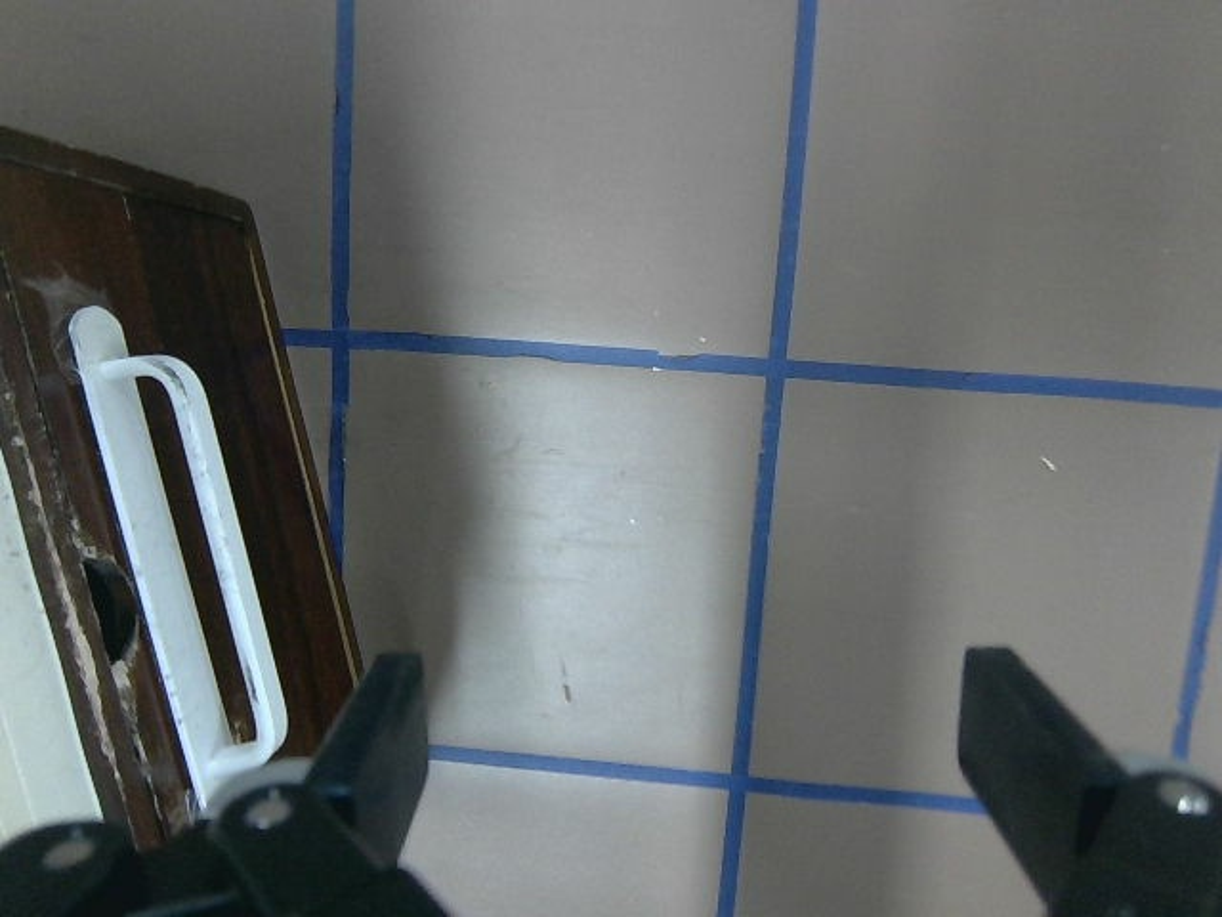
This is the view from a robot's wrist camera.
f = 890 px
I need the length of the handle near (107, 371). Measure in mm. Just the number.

164

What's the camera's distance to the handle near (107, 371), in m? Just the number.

0.330

